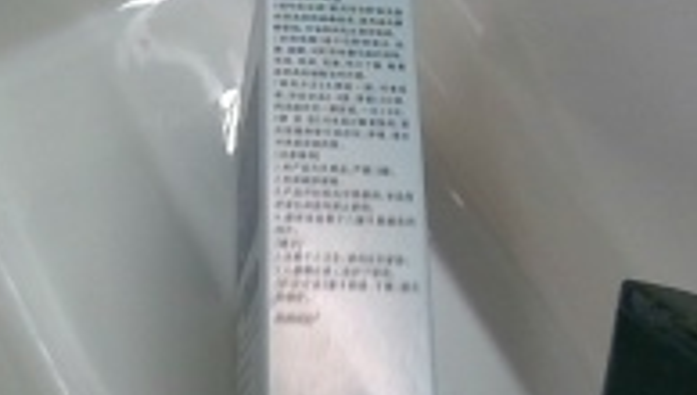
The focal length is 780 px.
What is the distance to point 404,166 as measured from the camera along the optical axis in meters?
0.177

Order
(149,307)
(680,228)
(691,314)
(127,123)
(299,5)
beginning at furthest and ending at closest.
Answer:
(127,123), (149,307), (680,228), (299,5), (691,314)

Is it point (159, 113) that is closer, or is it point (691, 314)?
point (691, 314)

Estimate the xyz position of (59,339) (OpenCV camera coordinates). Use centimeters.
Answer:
(-9.2, 4.5, 23.5)

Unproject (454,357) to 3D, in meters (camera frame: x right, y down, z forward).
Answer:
(0.033, 0.051, 0.253)

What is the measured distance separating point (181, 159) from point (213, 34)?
49 millimetres

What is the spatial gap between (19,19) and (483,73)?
154 mm

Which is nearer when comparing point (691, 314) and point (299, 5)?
point (691, 314)

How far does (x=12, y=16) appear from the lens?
256 mm

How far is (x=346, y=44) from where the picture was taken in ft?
0.608

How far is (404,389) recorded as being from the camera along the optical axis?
0.522 ft

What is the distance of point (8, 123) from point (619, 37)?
18.9 centimetres

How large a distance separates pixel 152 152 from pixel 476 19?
0.364 ft

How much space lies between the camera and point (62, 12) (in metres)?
0.267

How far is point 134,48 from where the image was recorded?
0.903 feet

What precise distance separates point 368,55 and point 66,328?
0.425 ft

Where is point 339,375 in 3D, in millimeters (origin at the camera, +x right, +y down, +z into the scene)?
(-2, 36, 157)

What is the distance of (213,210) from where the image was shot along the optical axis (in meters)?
0.259

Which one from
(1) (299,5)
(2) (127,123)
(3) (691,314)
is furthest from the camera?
(2) (127,123)

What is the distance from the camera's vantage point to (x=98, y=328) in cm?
23.8

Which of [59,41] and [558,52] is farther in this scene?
[59,41]

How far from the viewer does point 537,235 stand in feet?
0.854
